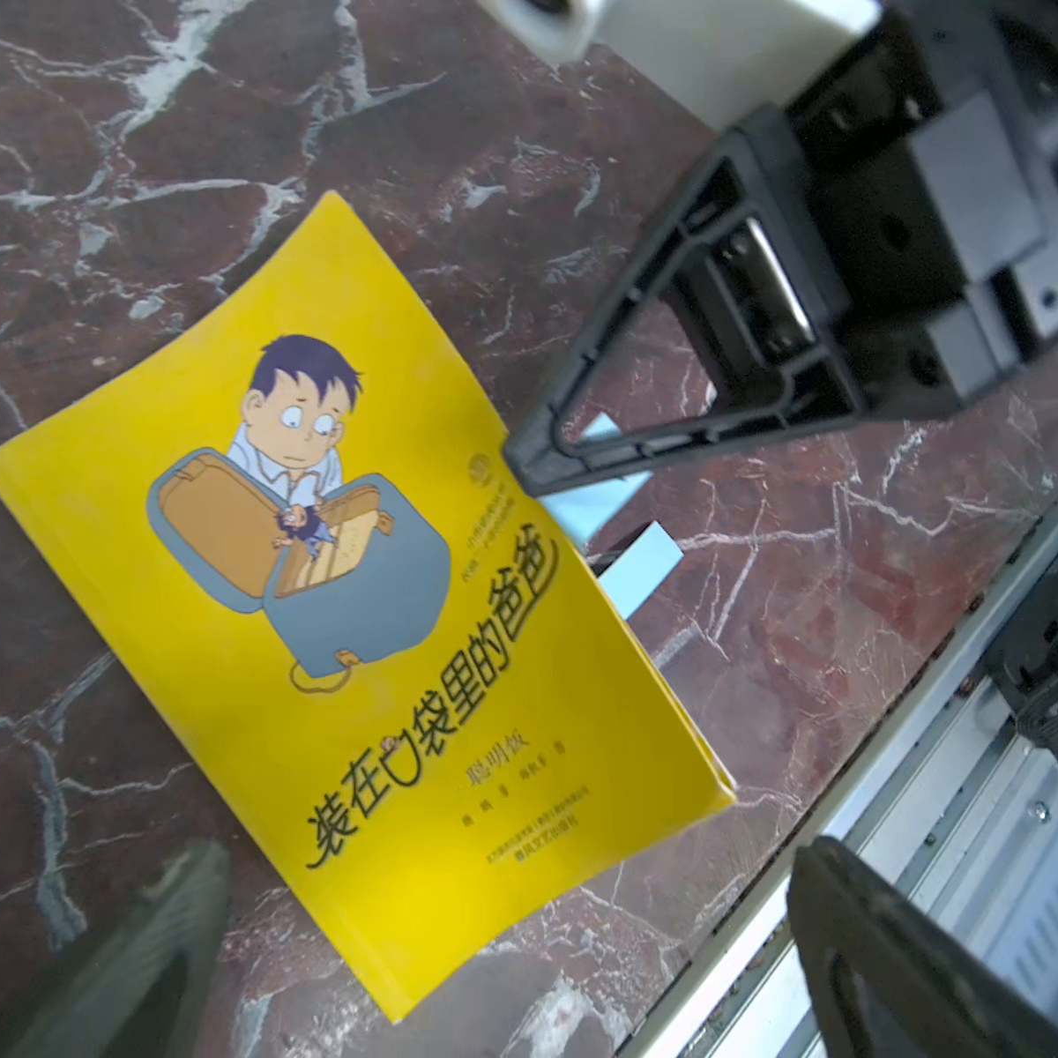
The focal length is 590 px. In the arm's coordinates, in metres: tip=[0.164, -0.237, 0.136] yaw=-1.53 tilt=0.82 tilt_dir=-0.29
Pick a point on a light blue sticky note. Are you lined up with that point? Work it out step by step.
Light blue sticky note: pixel (644, 568)
Where the gripper would land if it went straight down: (402, 793)
Gap right in the picture ≈ 0.106 m
Gap up in the picture ≈ 0.082 m
Picture right, in the arm's axes = (cos(yaw), sin(yaw)) = (cos(-1.53), sin(-1.53)) = (0.041, -0.999)
Picture up, in the arm's axes = (-sin(yaw), cos(yaw)) = (0.999, 0.041)
Move = gap right × picture right + gap up × picture up = 0.106 × (0.041, -0.999) + 0.082 × (0.999, 0.041) = (0.086, -0.103) m
Goal = tip + move = (0.164, -0.237) + (0.086, -0.103) = (0.250, -0.340) m
Distance to move = √(0.086² + (-0.103)²) = 0.134 m
Lined up (within 0.02 m)? 0.134 ≥ 0.02, so no
